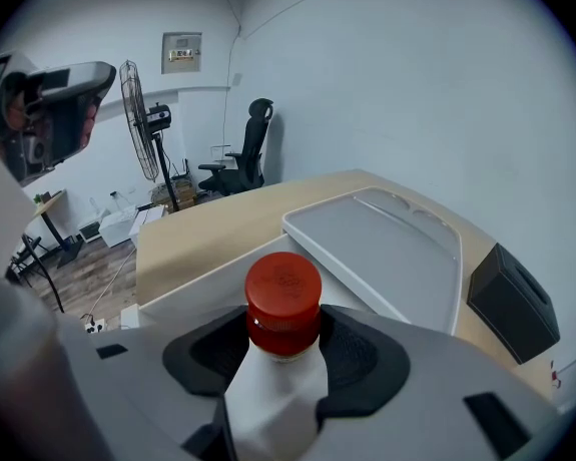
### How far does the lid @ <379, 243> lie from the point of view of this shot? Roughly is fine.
143mm

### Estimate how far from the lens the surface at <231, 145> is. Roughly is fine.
1899mm

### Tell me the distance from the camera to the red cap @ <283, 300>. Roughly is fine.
61mm

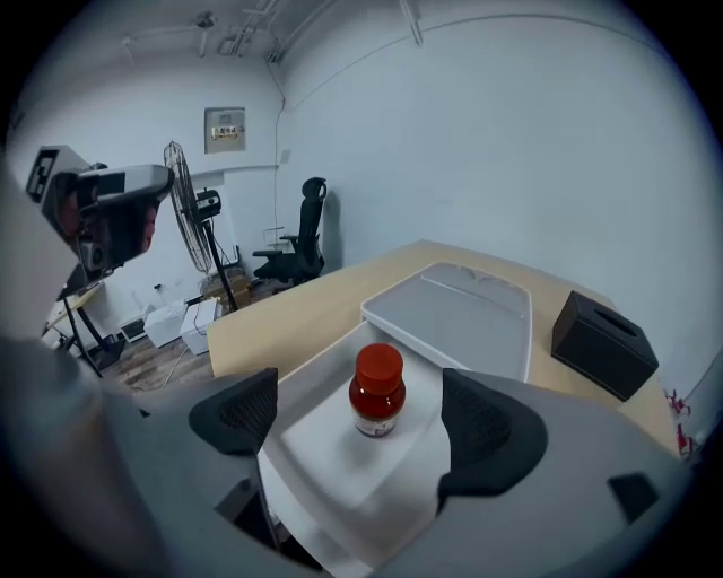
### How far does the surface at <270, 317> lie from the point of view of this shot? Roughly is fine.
320mm

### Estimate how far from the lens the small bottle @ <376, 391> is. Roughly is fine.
96mm

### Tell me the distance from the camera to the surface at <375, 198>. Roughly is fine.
1109mm

